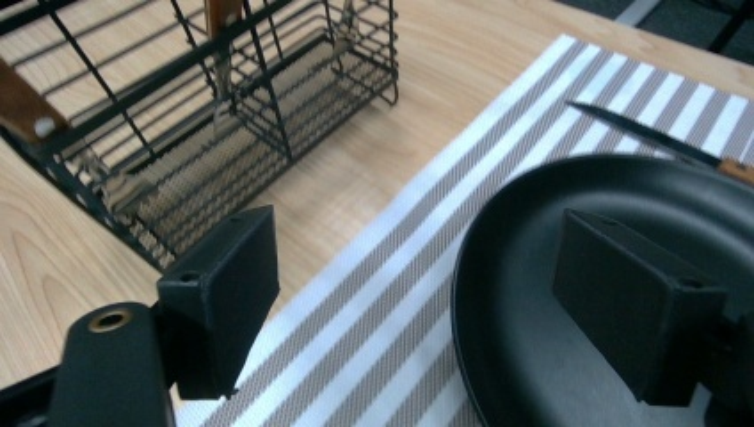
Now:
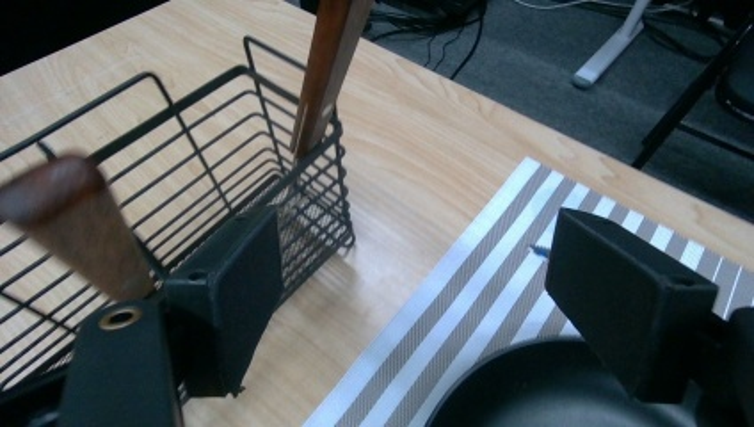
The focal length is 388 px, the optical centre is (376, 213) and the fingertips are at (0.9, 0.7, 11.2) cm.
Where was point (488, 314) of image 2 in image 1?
[529, 153]
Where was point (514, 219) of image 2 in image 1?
[552, 82]
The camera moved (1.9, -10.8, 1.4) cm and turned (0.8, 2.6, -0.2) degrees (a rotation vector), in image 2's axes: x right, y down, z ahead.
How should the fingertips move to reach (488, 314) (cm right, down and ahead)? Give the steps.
Same point in image 1: (529, 153)
Lens distortion: small
Corrected for the turn = (529, 153) rotated by (-0.8, -2.6, 0.2) degrees = (509, 160)
Parallax in y = 160 − 314 = -154 px
Pixels from centre = 160 − 213 = -53 px
Depth = (focal length × move down − pixels from centre × move ahead) ÷ parallax = (388 × (-10.8) − (-53) × 1.4) ÷ (-154) = (-4190.4 − (-74.2)) ÷ (-154) = -4116.2 ÷ (-154) = 26.7 cm
Right of the camera = (x − centre x) × depth ÷ focal length = (488 − 376) × 26.7 ÷ 388 = 7.7 cm
Down from the camera = (y − centre y) × depth ÷ focal length = (314 − 213) × 26.7 ÷ 388 = 7.0 cm
Offset = (right, down, depth) − fingertips = (7.7, 7.0, 26.7) − (0.9, 0.7, 11.2) = (6.8, 6.3, 15.5) cm
Between the fingers? no
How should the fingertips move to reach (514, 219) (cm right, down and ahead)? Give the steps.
Same point in image 1: (552, 82)
Lens distortion: small
Corrected for the turn = (552, 82) rotated by (-0.8, -2.6, 0.2) degrees = (531, 91)
Parallax in y = 91 − 219 = -128 px
Pixels from centre = 91 − 213 = -122 px
Depth = (focal length × move down − pixels from centre × move ahead) ÷ parallax = (388 × (-10.8) − (-122) × 1.4) ÷ (-128) = (-4190.4 − (-170.8)) ÷ (-128) = -4019.6 ÷ (-128) = 31.4 cm
Right of the camera = (x − centre x) × depth ÷ focal length = (514 − 376) × 31.4 ÷ 388 = 11.2 cm
Down from the camera = (y − centre y) × depth ÷ focal length = (219 − 213) × 31.4 ÷ 388 = 0.5 cm
Offset = (right, down, depth) − fingertips = (11.2, 0.5, 31.4) − (0.9, 0.7, 11.2) = (10.3, -0.2, 20.2) cm
Between the fingers? no
